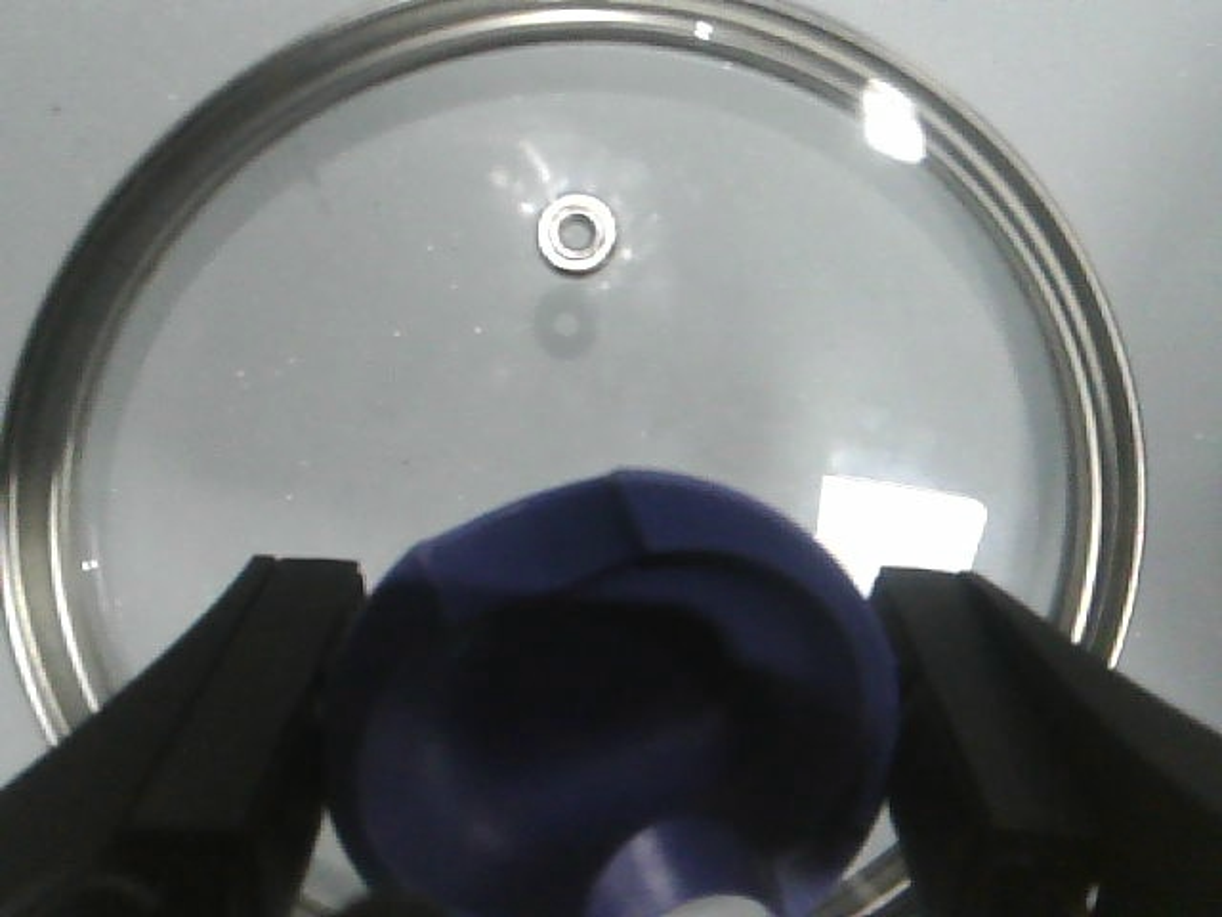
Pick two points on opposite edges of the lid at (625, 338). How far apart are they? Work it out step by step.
True size ≈ 17.4 cm
Edges: (15, 384), (1104, 303)
Size in the image = √((1104 - 15)² + (384 - 303)²) = 1092 px
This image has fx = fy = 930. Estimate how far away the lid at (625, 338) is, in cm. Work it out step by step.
Distance from the camera = focal length × true size / size in the image = 930 × 17.4 / 1092 = 14.8 cm
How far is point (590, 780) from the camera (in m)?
0.086
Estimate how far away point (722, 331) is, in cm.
15.8
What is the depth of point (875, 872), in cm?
16.0
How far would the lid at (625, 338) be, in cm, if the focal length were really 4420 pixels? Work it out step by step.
Distance from the camera = focal length × true size / size in the image = 4420 × 17.4 / 1092 = 70.4 cm
